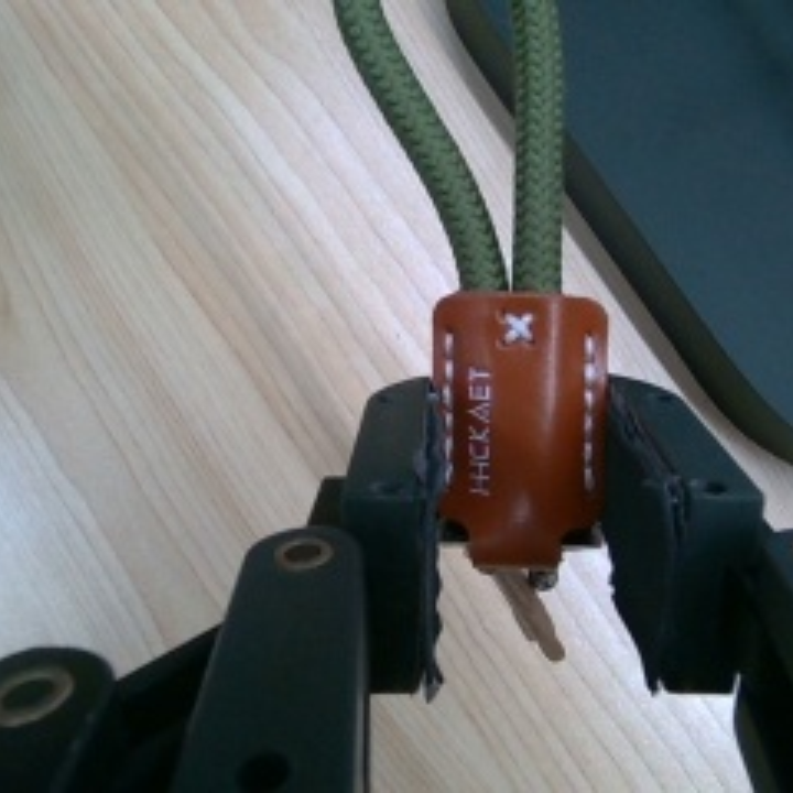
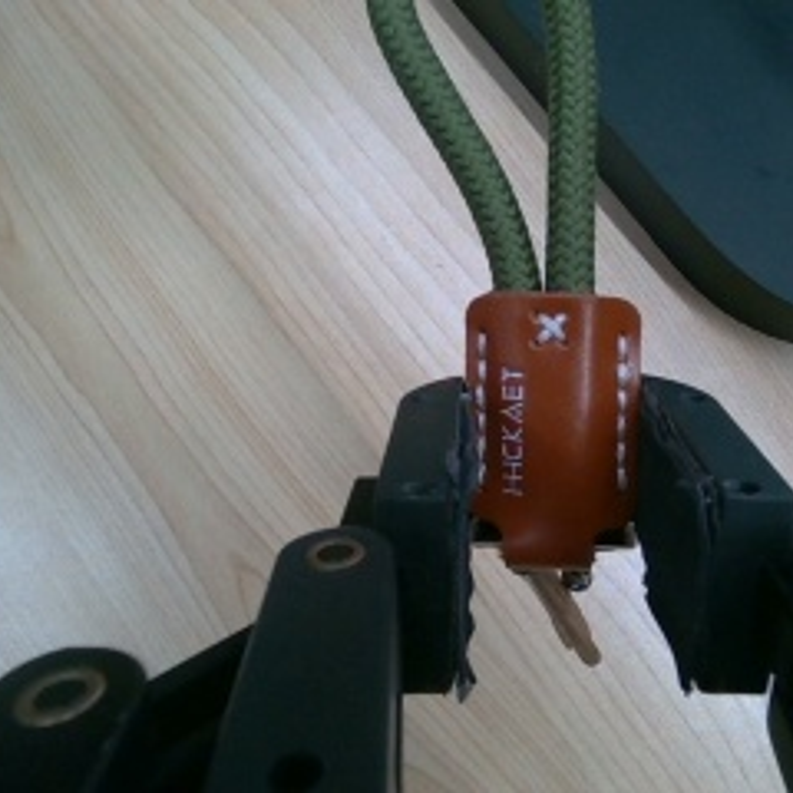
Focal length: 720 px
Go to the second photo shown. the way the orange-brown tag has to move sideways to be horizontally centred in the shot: left.
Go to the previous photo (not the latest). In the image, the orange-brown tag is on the right.
